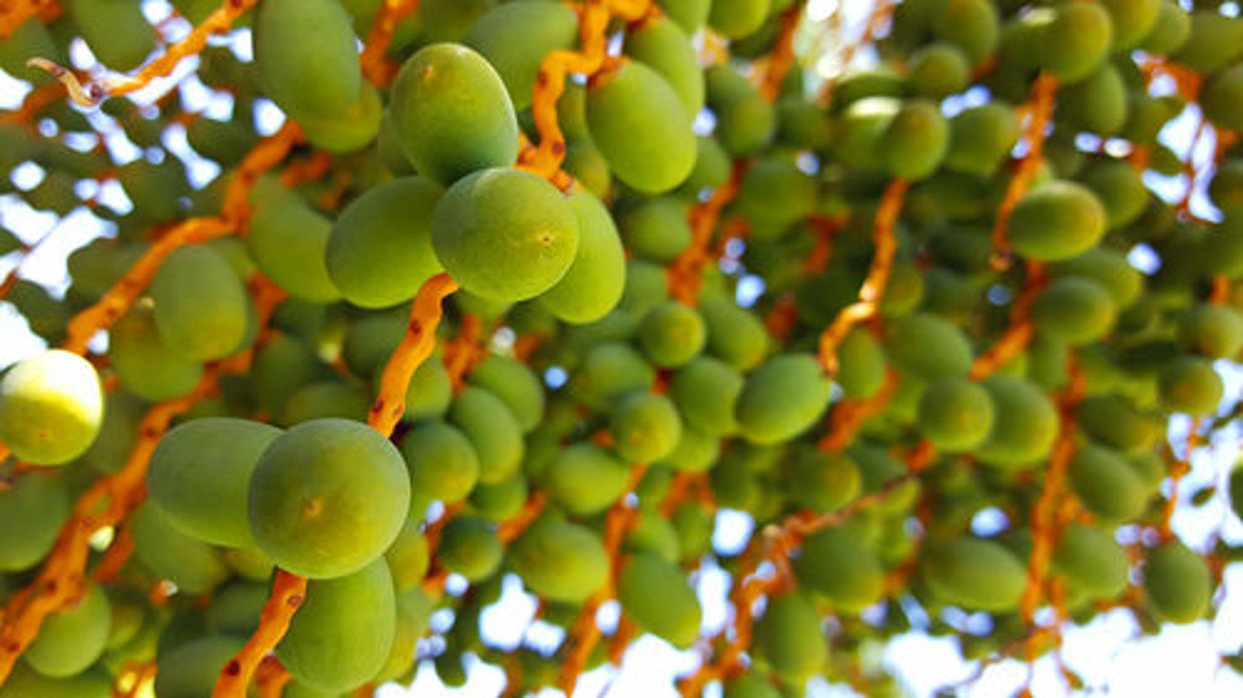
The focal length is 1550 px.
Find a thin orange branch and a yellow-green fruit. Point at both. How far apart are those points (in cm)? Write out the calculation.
Thin orange branch: at (871, 281), depth: about 29.8 cm
Yellow-green fruit: at (329, 498), depth: about 18.8 cm
Difference in the image plane: about 8.9 cm
Depth difference = 29.8 - 18.8 = 11.0 cm
Distance = sqrt(difference in the image plane^2 + depth difference^2) = sqrt(8.9^2 + 11.0^2) = 14.1 cm
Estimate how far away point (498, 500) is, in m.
0.278
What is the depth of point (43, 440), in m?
0.221
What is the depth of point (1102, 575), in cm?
30.7
